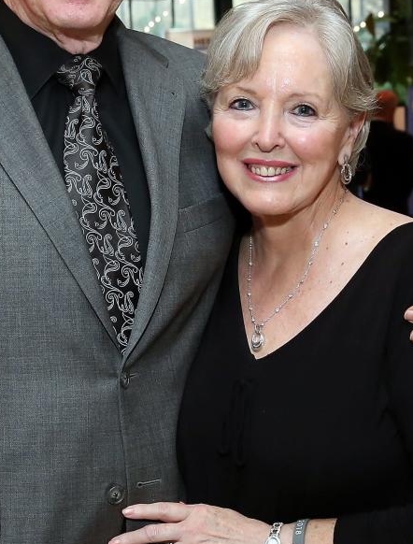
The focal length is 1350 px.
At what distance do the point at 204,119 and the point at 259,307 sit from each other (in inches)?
11.8

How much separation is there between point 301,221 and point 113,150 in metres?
0.29

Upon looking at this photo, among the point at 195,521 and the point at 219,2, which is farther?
the point at 219,2

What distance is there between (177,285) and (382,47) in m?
11.9

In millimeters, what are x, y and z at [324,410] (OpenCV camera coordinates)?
(158, 186, 1803)

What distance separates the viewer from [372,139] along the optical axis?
28.5 ft

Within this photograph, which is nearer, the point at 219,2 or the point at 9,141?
the point at 9,141

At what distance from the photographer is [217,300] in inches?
79.8

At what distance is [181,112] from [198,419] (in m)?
0.44

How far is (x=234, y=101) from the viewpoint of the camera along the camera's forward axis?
6.24ft

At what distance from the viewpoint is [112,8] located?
74.1 inches

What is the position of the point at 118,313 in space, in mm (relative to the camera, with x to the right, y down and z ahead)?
(-117, 55, 1790)

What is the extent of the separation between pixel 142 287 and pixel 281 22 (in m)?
0.41

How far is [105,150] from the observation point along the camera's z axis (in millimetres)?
1857

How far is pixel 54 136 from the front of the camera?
1.85 m

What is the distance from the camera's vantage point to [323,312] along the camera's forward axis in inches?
73.1

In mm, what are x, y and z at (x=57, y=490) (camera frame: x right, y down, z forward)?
(-194, 283, 1739)

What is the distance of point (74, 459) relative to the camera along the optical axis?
1745mm

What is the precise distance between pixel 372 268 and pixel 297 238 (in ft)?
0.49

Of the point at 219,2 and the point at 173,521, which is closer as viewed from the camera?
the point at 173,521

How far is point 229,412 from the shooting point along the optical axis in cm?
186
